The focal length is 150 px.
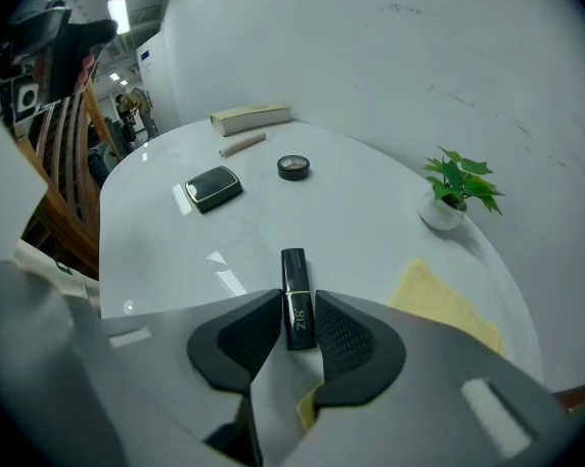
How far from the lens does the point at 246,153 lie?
27.9 cm

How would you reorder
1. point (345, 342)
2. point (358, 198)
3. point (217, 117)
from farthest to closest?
point (217, 117)
point (358, 198)
point (345, 342)

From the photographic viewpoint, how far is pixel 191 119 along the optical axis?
4.517 ft

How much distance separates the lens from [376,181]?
0.22 metres

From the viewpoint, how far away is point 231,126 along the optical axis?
0.34m

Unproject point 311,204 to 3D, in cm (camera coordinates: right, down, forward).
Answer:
(2.4, -3.6, 19.0)

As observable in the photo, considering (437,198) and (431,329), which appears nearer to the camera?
(431,329)

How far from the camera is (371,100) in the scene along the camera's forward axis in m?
0.24

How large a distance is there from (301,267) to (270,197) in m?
0.11

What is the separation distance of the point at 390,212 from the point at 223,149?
1.016ft

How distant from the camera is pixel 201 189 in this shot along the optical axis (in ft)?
0.60

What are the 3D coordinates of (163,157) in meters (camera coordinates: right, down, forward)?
(-0.325, -0.179, 0.297)

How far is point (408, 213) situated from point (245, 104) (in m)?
0.77

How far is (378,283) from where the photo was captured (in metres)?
0.13

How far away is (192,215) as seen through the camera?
0.18m

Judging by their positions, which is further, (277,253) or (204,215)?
(204,215)

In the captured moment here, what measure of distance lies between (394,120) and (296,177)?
0.857ft

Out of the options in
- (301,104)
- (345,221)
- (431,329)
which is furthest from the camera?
(301,104)

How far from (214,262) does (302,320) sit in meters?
0.10

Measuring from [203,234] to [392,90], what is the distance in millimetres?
417

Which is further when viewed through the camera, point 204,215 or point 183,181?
point 183,181

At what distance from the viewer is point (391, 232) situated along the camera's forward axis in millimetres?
163

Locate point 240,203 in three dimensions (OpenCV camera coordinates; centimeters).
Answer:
(-6.7, -3.7, 19.2)
